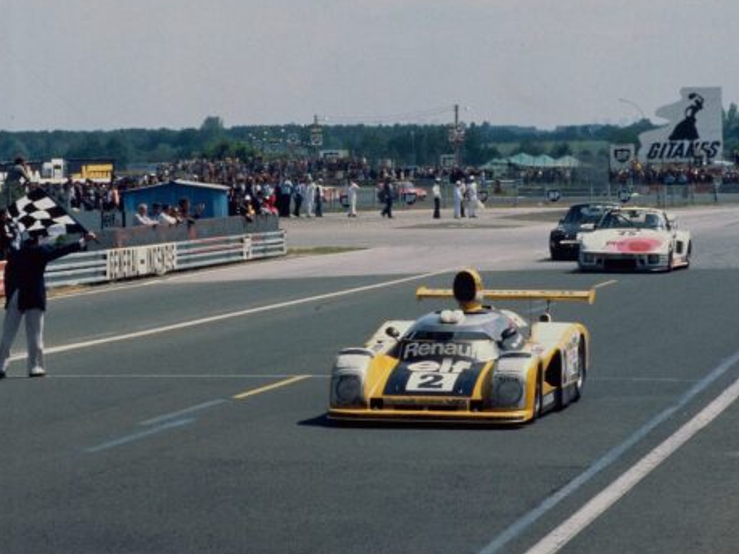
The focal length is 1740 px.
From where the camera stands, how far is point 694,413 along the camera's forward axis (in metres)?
16.0

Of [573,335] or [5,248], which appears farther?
[5,248]

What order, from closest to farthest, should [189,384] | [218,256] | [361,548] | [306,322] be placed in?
[361,548], [189,384], [306,322], [218,256]

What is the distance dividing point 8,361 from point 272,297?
34.9 ft

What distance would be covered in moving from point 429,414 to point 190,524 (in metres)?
4.41

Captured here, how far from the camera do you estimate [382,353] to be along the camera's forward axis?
15.8 m

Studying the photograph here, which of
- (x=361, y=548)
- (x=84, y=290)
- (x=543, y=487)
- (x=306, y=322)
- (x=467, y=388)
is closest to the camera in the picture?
(x=361, y=548)

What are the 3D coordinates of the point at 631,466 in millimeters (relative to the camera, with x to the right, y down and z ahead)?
(1963, 1416, 13134)

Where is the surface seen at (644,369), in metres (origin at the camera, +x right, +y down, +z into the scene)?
(3.03, 1.02, 19.32)

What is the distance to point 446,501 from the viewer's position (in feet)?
38.5

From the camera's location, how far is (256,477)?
501 inches

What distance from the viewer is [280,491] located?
1211 cm

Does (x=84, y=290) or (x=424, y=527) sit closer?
(x=424, y=527)

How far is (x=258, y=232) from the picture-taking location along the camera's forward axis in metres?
46.0

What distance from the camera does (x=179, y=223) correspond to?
41.6 meters

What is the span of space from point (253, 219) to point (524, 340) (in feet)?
99.4

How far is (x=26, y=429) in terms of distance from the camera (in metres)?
15.3

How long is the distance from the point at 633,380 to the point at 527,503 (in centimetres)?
691

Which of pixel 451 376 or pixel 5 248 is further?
pixel 5 248

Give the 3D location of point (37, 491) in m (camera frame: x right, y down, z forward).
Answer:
(-2.33, 1.51, 12.18)

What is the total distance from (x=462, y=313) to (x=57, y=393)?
14.9 ft

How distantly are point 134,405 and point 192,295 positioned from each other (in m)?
15.9

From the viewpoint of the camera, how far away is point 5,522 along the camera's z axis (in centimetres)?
1109
